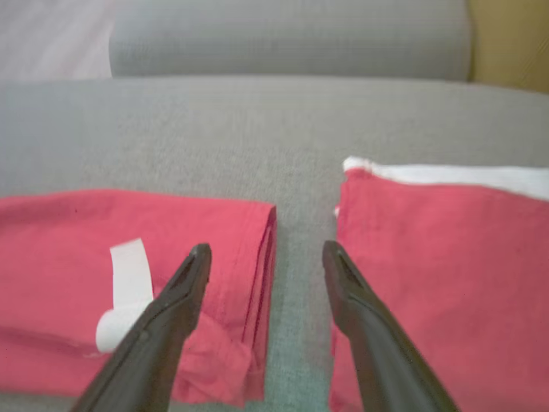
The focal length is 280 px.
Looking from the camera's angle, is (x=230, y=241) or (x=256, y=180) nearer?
(x=230, y=241)

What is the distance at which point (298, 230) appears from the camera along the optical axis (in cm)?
19.5

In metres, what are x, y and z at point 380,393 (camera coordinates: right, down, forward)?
(0.023, 0.041, 0.059)

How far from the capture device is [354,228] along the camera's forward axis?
0.505 feet

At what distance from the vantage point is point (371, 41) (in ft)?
1.249

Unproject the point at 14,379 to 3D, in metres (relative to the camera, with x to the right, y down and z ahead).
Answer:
(-0.148, 0.098, 0.140)

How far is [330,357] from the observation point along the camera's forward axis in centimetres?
15.5

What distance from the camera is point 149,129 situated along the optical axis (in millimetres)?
260

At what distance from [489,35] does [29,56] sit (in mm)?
1462

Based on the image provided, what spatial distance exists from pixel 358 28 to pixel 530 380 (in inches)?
15.88

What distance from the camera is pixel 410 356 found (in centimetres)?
6.3

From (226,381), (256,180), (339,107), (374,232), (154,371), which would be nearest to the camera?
(154,371)

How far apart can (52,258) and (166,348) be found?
153 millimetres

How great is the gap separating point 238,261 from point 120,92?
259mm

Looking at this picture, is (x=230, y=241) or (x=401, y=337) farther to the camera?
(x=230, y=241)

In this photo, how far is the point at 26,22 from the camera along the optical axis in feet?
4.008

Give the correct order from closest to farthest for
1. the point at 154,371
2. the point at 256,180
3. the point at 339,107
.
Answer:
the point at 154,371
the point at 256,180
the point at 339,107

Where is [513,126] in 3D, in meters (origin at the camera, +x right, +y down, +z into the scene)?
(0.208, -0.069, 0.253)

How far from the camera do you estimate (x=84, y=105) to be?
292 mm

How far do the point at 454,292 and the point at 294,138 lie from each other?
162 millimetres

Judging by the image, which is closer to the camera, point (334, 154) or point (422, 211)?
point (422, 211)

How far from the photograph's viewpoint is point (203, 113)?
0.885ft

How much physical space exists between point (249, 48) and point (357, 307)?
1.353 ft
